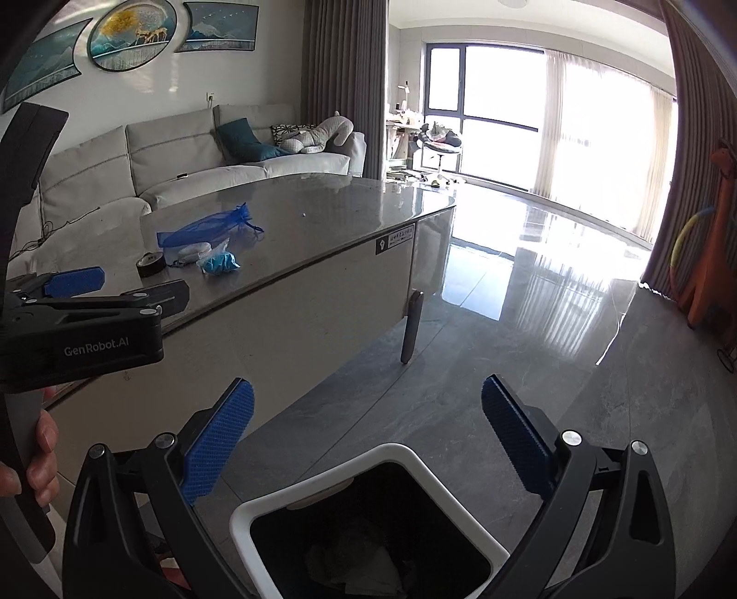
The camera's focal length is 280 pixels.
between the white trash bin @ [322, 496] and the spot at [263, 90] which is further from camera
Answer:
The spot at [263, 90]
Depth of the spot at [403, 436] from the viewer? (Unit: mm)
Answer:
Approximately 562 millimeters
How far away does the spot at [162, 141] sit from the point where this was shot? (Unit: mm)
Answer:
Approximately 1293 millimeters
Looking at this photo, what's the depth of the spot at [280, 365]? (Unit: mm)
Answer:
Approximately 381 millimeters
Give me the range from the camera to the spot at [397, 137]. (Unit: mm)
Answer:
Approximately 3161 millimeters
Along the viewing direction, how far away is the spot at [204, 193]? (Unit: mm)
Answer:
Approximately 1204 millimeters
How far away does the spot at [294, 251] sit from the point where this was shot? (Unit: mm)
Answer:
Approximately 360 millimeters
